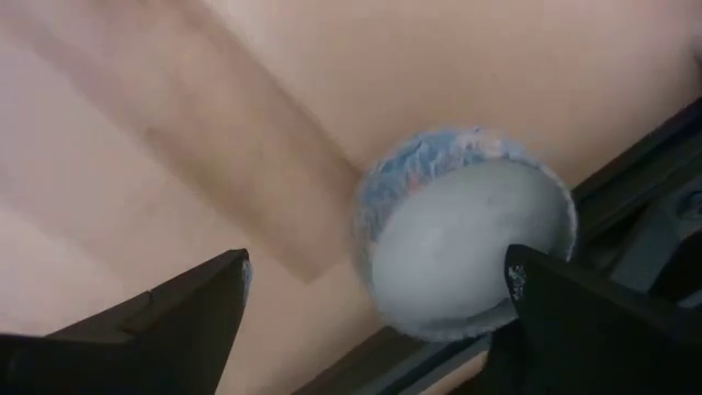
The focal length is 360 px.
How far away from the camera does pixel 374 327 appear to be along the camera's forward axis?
5.75 inches

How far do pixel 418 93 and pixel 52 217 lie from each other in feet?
0.411

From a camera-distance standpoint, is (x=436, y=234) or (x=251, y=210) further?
(x=251, y=210)

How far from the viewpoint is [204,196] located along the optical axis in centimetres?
11.7

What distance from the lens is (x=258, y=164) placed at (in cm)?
11.5

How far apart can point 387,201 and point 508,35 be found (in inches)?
2.50

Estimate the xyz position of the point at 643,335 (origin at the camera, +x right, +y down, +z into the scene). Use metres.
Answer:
(0.053, 0.025, 0.063)

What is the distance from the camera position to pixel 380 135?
115mm

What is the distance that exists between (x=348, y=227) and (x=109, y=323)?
7.9 cm

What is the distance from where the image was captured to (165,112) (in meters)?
0.106

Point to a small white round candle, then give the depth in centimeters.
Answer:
(466, 236), 9.8 centimeters

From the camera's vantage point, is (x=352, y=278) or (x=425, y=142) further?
(x=352, y=278)

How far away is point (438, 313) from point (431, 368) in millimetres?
38

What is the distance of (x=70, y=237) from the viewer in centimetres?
11.9

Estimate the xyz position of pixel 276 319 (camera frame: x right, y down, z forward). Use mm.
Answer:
(-28, 48, 140)

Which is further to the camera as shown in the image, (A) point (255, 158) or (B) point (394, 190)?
(A) point (255, 158)

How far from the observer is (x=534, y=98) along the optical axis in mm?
114

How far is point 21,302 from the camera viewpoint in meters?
0.127
